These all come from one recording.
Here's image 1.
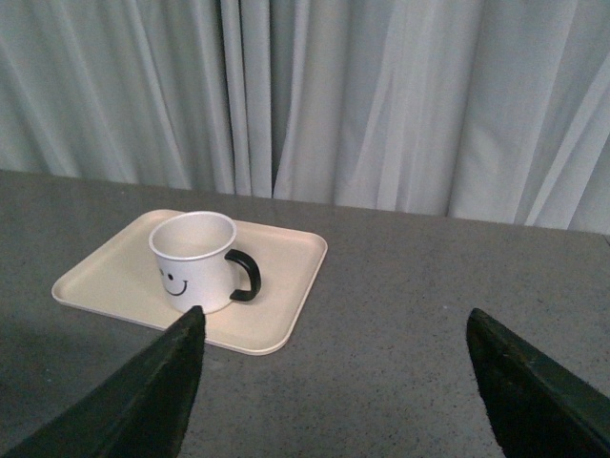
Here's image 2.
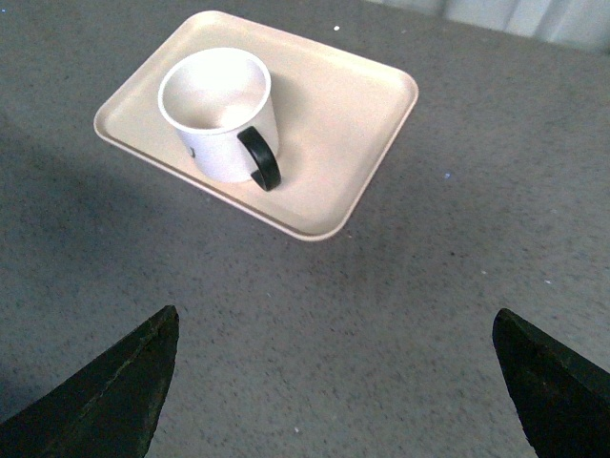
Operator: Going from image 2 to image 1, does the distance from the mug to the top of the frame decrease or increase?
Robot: Increase
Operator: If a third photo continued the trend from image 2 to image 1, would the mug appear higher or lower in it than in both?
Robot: Lower
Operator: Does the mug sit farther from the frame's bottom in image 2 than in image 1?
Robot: Yes
